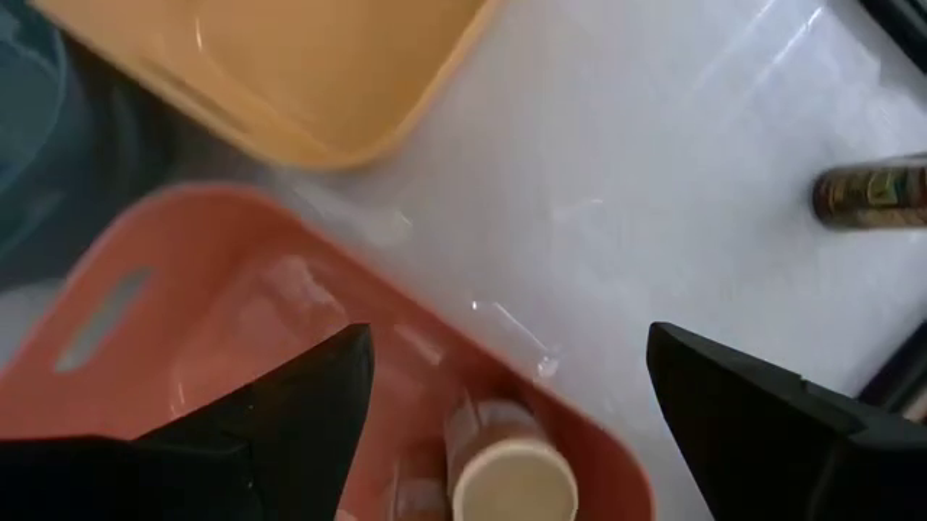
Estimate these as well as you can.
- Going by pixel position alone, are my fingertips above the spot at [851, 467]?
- Yes.
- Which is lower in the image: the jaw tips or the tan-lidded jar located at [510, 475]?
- The tan-lidded jar located at [510, 475] is lower in the image.
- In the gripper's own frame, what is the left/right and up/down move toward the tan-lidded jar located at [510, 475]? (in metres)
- You'd move 0.009 m right and 0.118 m down.
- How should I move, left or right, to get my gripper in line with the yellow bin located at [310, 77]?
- It's left for the yellow bin.
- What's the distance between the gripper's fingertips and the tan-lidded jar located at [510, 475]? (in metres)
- That's about 0.141 m.
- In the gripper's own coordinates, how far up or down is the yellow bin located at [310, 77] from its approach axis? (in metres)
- It's 0.061 m up in the gripper's frame.
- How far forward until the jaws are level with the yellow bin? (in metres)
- Close to 0.239 m.
